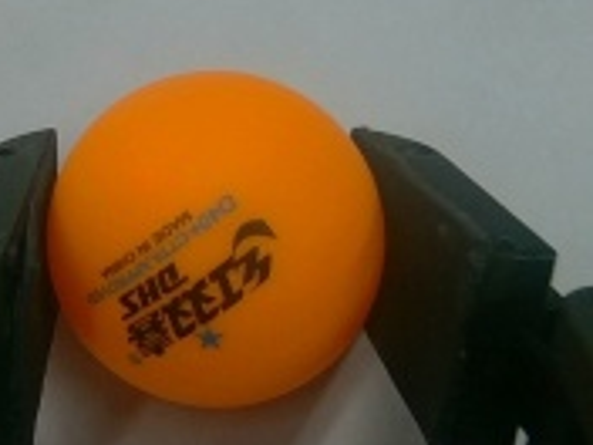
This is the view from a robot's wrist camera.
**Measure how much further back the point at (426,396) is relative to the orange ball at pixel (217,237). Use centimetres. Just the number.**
2.2

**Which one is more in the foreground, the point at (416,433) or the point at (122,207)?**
point at (122,207)

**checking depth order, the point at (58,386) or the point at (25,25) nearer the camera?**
point at (58,386)

